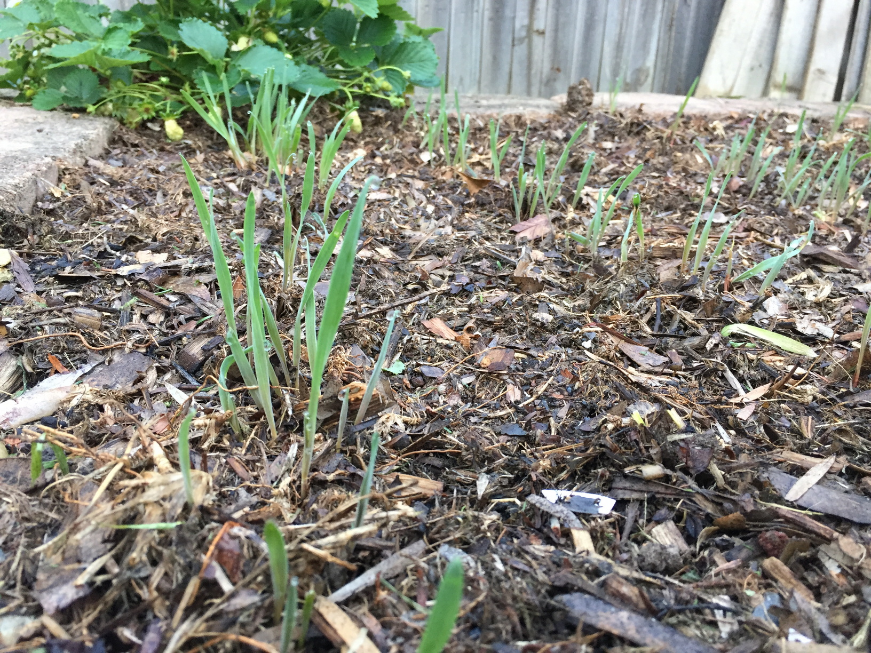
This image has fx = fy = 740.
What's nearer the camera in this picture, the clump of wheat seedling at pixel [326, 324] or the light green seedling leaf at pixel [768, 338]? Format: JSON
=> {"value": "clump of wheat seedling"}
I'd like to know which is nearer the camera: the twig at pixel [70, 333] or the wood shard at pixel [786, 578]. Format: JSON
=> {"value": "wood shard"}
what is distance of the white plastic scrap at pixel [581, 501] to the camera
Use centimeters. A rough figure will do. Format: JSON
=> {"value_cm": 28}
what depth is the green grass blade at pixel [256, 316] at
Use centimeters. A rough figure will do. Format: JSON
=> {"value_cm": 26}
